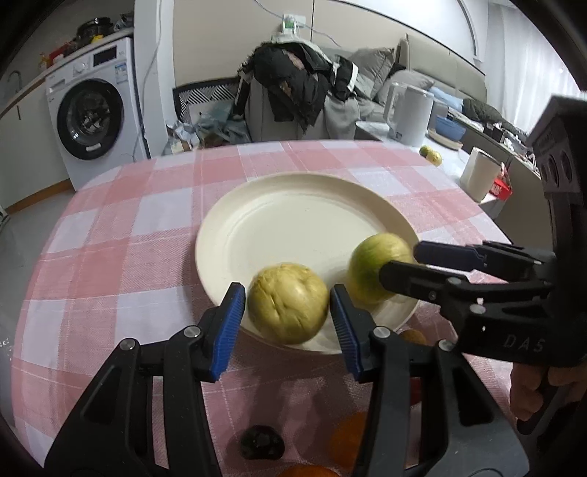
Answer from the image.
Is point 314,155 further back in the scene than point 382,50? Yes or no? No
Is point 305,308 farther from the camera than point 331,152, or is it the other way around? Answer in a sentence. Looking at point 305,308 and point 331,152, the one further back is point 331,152.
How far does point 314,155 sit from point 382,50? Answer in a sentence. Point 382,50 and point 314,155 sit about 161.4 cm from each other.
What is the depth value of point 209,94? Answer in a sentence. From the viewpoint of this photo, point 209,94 is 161.9 cm away.
